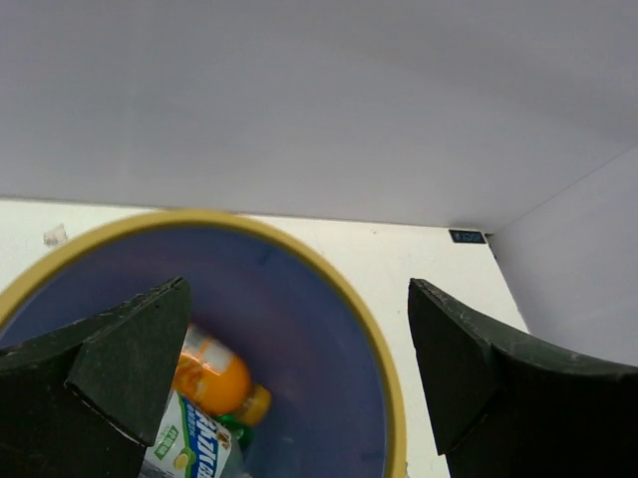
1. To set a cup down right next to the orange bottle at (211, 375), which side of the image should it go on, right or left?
Left.
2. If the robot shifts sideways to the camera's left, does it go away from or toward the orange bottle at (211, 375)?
Toward.
